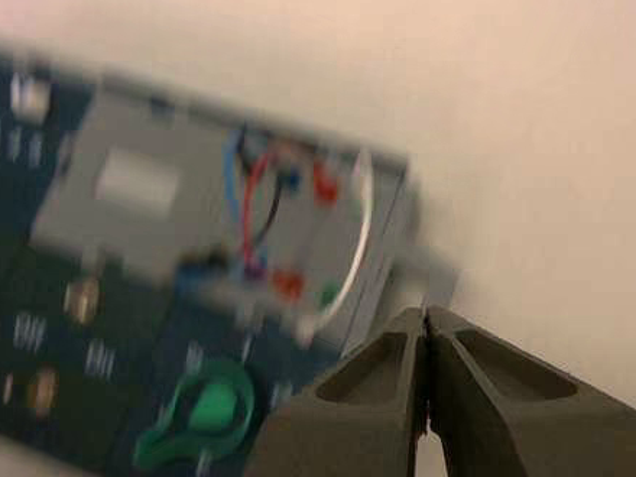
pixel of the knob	[203, 415]
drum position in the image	Not found
